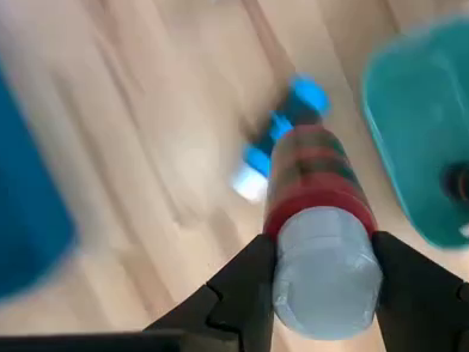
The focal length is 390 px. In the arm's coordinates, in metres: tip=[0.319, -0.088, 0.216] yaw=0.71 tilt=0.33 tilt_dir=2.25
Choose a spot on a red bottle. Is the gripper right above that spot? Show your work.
Red bottle: at (317, 216)
Going straight down, the gripper lands at: (331, 255)
Error right in the image: about -0.005 m
Error up in the image: about 0.012 m
Image right, in the arm's axes = (cos(yaw), sin(yaw)) = (cos(0.71), sin(0.71)) = (0.758, 0.652)
Image up, in the arm's axes = (-sin(yaw), cos(yaw)) = (-0.652, 0.758)
Move = error right * image right + error up * image up = -0.005 * (0.758, 0.652) + 0.012 * (-0.652, 0.758) = (-0.012, 0.006) m
New position = tip + move = (0.319, -0.088) + (-0.012, 0.006) = (0.307, -0.082) m
Distance to move = sqrt((-0.012)^2 + 0.006^2) = 0.013 m
Lined up (within 0.02 m)? 0.013 < 0.02, so yes
